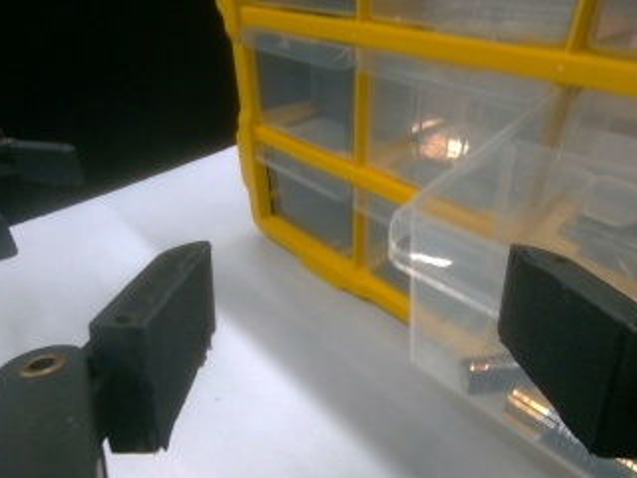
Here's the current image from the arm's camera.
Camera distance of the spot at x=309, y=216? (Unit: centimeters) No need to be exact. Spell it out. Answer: thirty-nine centimetres
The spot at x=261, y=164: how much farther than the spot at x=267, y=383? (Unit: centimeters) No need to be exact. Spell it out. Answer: ten centimetres
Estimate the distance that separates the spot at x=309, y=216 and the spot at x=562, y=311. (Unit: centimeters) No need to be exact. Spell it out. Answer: thirty-two centimetres
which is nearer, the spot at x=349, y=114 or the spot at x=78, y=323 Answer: the spot at x=349, y=114
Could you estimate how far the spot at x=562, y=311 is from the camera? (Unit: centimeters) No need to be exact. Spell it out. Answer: eight centimetres
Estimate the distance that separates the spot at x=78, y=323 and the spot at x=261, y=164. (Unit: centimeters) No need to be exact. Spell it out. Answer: twenty-one centimetres
